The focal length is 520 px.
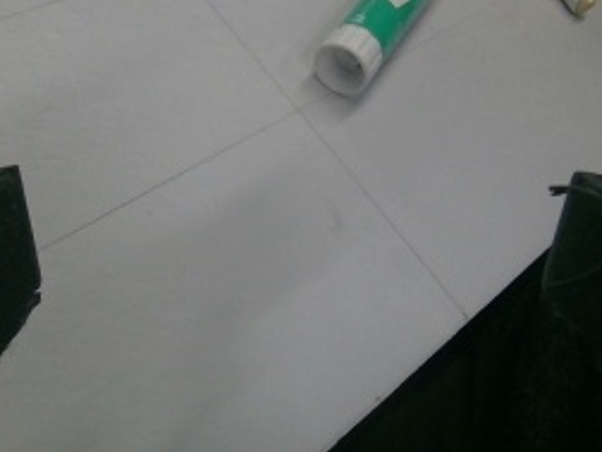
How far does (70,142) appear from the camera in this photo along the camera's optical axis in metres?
0.181

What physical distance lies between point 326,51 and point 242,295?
105 mm

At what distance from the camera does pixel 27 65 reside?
18.8 cm

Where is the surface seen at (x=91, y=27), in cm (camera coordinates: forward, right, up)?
(20.4, -8.5, 8.0)

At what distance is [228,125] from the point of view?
0.205 m

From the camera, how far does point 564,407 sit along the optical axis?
0.727ft

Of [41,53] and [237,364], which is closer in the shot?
[237,364]

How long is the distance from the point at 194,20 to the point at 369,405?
17.0cm

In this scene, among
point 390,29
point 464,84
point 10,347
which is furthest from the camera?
point 464,84

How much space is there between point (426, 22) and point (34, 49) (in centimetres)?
18.1

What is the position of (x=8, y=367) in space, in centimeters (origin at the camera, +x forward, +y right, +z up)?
(14.6, -8.7, -4.2)

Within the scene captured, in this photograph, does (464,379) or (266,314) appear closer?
(266,314)

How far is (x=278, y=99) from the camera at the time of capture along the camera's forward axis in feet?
0.712

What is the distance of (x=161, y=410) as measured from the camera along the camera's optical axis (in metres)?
0.155

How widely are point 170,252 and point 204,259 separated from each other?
0.012m

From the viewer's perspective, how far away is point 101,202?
0.176m

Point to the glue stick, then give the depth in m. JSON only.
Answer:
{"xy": [381, 17], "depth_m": 0.219}

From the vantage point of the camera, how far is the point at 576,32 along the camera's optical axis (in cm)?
29.6
